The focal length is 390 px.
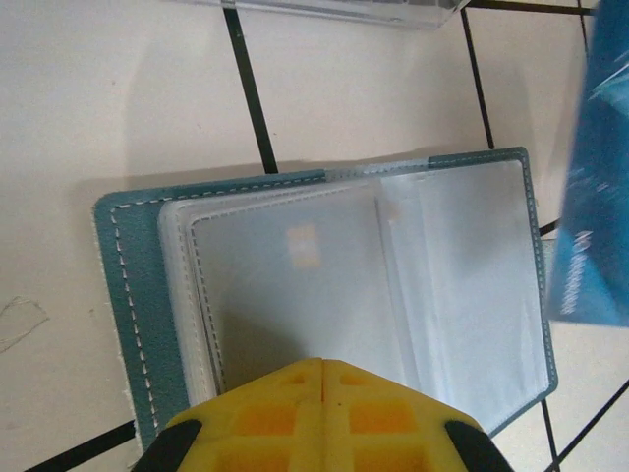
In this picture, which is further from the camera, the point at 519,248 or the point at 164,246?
the point at 519,248

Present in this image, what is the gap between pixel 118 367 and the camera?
85 mm

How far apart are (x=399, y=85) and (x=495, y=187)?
0.170 ft

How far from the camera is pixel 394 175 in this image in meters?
0.117

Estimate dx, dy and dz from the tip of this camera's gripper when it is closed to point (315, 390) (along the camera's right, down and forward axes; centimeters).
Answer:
(-0.1, -0.5, -1.9)

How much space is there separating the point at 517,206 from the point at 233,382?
0.123 meters

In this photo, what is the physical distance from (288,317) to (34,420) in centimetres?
5.6

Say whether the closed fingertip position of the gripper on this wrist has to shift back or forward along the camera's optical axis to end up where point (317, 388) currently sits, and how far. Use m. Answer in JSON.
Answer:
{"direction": "back", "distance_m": 0.018}

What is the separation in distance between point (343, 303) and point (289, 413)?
0.039m

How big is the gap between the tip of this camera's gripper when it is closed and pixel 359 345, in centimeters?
1.8

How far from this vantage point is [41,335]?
7.8 centimetres

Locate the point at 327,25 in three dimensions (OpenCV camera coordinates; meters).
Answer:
(0.005, -0.065, 0.118)

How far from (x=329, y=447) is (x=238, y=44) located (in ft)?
0.317

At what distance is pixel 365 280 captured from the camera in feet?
0.356

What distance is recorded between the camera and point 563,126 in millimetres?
187

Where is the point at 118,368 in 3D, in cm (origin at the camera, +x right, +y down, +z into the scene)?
(-4.3, 2.8, 8.5)

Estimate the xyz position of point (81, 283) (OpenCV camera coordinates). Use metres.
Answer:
(-0.049, 0.010, 0.082)

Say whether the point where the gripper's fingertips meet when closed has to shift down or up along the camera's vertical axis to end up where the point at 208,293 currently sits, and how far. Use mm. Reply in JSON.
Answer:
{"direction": "up", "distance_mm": 22}

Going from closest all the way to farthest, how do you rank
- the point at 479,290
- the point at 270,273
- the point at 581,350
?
the point at 270,273, the point at 479,290, the point at 581,350

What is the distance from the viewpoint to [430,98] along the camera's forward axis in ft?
0.457

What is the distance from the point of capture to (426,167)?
0.414ft

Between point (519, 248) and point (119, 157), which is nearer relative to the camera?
point (119, 157)

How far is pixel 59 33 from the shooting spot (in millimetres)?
82

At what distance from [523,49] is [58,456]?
0.708 feet

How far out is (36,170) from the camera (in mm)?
79

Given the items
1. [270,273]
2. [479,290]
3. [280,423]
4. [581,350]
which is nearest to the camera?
[280,423]

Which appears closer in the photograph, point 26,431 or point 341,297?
point 26,431
